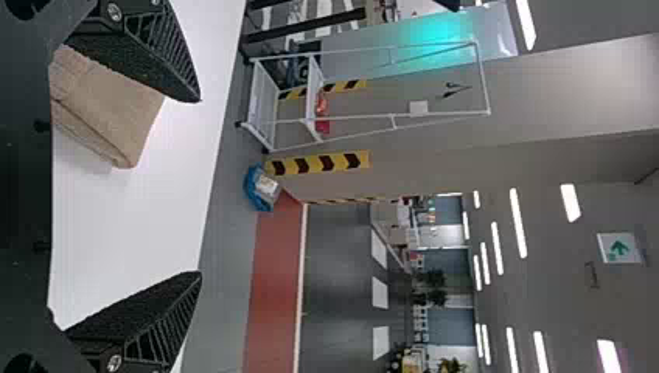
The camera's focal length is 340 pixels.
is there a grey ceiling here yes
